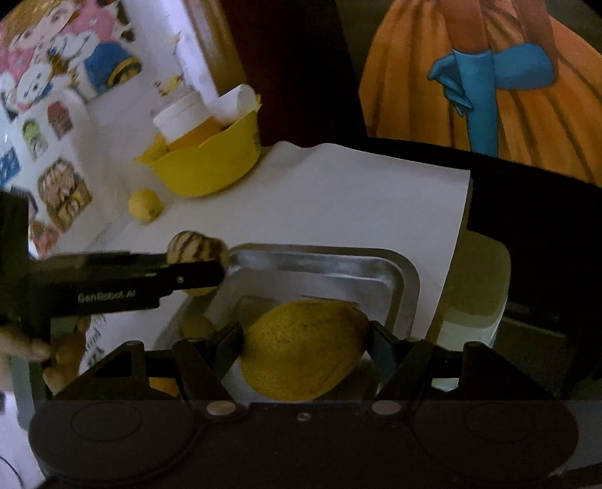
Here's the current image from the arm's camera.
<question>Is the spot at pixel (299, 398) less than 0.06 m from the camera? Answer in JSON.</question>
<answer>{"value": false}</answer>
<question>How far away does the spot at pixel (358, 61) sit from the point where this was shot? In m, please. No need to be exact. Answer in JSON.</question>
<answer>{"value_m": 0.47}</answer>
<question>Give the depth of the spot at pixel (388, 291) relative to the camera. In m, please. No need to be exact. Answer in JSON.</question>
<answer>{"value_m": 0.20}</answer>
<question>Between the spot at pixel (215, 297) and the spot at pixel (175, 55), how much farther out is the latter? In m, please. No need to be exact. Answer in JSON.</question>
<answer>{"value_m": 0.11}</answer>
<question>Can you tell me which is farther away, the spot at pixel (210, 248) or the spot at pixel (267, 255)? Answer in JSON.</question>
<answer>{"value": "spot at pixel (267, 255)"}</answer>
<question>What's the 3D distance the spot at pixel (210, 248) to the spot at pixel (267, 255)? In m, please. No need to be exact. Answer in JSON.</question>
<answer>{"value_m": 0.07}</answer>
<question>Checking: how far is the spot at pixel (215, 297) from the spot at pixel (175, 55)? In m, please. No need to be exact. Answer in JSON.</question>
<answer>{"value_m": 0.45}</answer>
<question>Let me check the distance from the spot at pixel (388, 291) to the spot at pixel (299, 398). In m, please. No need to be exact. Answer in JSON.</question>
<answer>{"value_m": 0.12}</answer>
